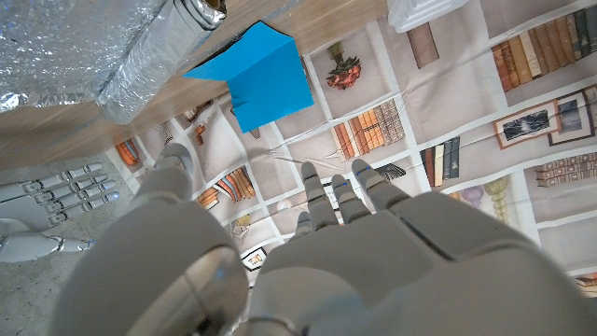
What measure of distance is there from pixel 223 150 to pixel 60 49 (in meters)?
0.507

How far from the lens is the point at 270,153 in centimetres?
70.0

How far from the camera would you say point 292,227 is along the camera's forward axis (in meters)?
0.732

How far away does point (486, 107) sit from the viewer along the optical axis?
1.684ft

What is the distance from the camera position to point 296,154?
676mm

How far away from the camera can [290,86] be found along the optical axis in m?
0.497

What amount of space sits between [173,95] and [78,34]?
330mm

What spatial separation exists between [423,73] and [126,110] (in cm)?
65.8

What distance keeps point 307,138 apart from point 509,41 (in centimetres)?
51.4

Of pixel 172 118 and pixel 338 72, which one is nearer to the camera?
pixel 338 72

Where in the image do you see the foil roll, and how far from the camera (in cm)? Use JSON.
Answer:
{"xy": [153, 51], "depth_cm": 25.8}

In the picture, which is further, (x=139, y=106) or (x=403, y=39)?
(x=403, y=39)

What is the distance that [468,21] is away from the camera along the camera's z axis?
1.579 ft

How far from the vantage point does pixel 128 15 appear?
22.4 centimetres

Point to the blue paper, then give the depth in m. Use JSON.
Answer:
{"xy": [256, 76], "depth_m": 0.518}

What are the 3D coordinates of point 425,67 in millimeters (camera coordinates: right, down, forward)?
(334, -245, 525)

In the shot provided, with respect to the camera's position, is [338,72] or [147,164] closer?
[338,72]

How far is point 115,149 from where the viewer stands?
0.841m

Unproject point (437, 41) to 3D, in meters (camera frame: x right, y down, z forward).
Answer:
(0.349, -0.295, 0.507)
